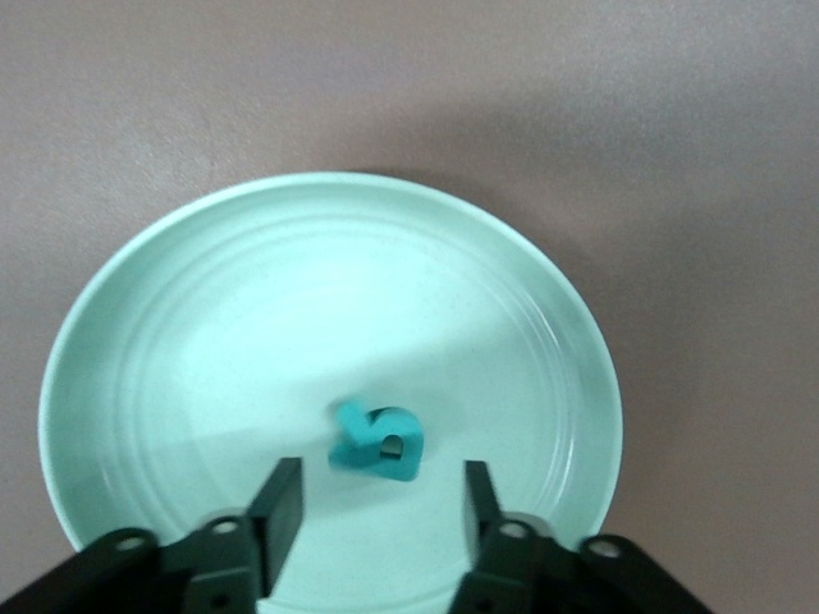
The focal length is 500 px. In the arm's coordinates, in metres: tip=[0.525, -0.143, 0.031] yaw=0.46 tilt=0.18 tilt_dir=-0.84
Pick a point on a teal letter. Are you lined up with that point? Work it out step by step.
Teal letter: pixel (375, 441)
Spot straight below the gripper: (383, 460)
Gap right in the image ≈ -0.002 m
Gap up in the image ≈ 0.009 m
Image right, in the arm's axes = (cos(yaw), sin(yaw)) = (cos(0.46), sin(0.46)) = (0.896, 0.444)
Image up, in the arm's axes = (-sin(yaw), cos(yaw)) = (-0.444, 0.896)
Move = gap right * image right + gap up * image up = -0.002 * (0.896, 0.444) + 0.009 * (-0.444, 0.896) = (-0.006, 0.007) m
Target = tip + move = (0.525, -0.143) + (-0.006, 0.007) = (0.519, -0.136) m
Distance to move = sqrt((-0.006)^2 + 0.007^2) = 0.009 m
Lined up (within 0.02 m)? 0.009 < 0.02, so yes
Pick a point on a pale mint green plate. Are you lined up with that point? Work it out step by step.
Pale mint green plate: pixel (192, 333)
Spot straight below the gripper: (383, 460)
Gap right in the image ≈ -0.066 m
Gap up in the image ≈ 0.051 m
Image right, in the arm's axes = (cos(yaw), sin(yaw)) = (cos(0.46), sin(0.46)) = (0.896, 0.444)
Image up, in the arm's axes = (-sin(yaw), cos(yaw)) = (-0.444, 0.896)
Move = gap right * image right + gap up * image up = -0.066 * (0.896, 0.444) + 0.051 * (-0.444, 0.896) = (-0.082, 0.016) m
Target = tip + move = (0.525, -0.143) + (-0.082, 0.016) = (0.443, -0.127) m
Distance to move = sqrt((-0.082)^2 + 0.016^2) = 0.084 m
Lined up (within 0.02 m)? 0.084 >= 0.02, so no
